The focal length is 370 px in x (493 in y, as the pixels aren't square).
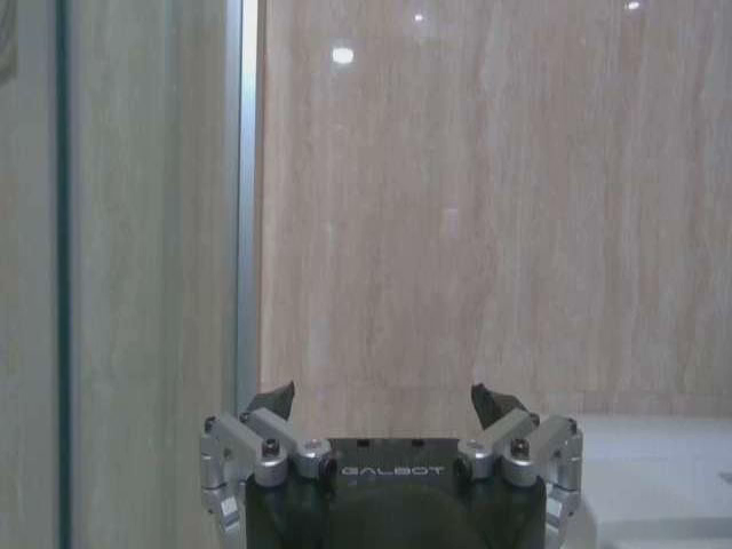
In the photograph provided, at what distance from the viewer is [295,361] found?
0.605 metres

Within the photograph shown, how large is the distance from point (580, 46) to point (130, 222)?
78.5 cm

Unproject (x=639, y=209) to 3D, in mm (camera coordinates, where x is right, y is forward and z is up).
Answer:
(481, 656, 93)

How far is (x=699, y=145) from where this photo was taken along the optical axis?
2.140 ft

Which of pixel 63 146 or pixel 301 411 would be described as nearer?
pixel 63 146

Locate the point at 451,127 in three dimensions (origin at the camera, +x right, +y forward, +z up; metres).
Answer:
(0.140, 0.636, 0.195)

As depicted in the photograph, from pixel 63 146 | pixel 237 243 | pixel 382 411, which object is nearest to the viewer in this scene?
pixel 63 146

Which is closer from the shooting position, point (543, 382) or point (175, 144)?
point (175, 144)

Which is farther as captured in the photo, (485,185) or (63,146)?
(485,185)

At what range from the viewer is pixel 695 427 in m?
0.554

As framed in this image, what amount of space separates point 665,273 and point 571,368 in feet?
0.706

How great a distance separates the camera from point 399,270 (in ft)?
2.055

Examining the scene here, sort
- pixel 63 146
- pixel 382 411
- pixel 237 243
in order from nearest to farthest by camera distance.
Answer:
pixel 63 146
pixel 237 243
pixel 382 411

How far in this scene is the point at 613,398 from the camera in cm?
67.8

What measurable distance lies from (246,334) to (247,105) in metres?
0.261

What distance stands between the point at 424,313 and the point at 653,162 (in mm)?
454

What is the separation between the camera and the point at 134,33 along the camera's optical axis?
1.917 feet

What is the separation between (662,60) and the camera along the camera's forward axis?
65.2 centimetres

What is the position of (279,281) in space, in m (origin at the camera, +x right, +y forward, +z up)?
(-0.145, 0.605, -0.003)

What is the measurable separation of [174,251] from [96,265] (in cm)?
12.1

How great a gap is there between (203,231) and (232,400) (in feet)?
0.661

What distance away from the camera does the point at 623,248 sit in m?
0.661

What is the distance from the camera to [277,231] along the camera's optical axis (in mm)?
606
